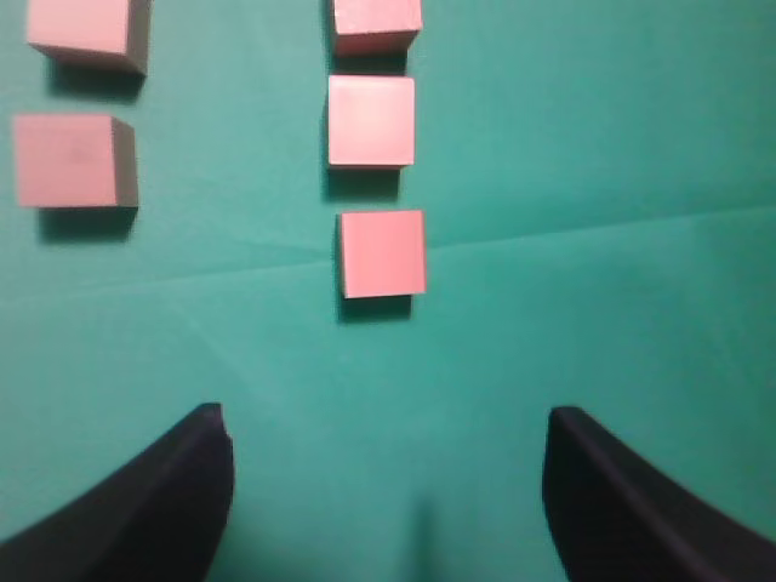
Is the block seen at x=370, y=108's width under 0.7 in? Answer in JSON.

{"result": false}

